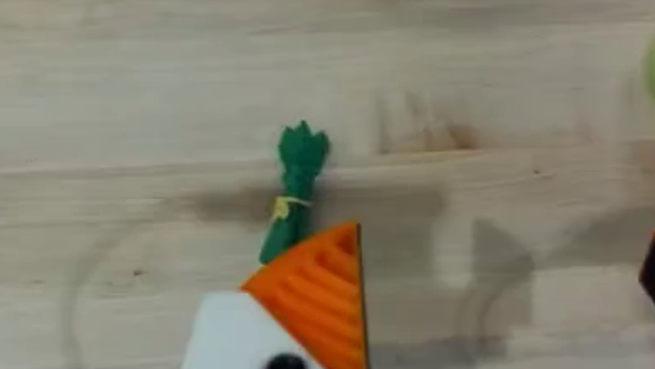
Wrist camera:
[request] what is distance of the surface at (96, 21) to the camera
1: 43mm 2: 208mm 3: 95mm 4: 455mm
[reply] 4
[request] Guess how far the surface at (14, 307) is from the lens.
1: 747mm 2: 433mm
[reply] 2
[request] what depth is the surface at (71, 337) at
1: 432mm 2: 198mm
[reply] 1
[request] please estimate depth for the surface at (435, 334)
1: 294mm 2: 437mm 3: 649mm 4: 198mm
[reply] 2
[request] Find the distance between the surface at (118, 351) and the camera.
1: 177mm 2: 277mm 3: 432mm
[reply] 3
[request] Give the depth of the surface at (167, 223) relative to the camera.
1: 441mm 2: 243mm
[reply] 1
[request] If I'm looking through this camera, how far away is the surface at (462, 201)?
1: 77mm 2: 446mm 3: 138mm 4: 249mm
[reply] 2
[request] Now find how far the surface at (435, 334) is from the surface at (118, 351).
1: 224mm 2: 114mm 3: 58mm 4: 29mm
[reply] 1
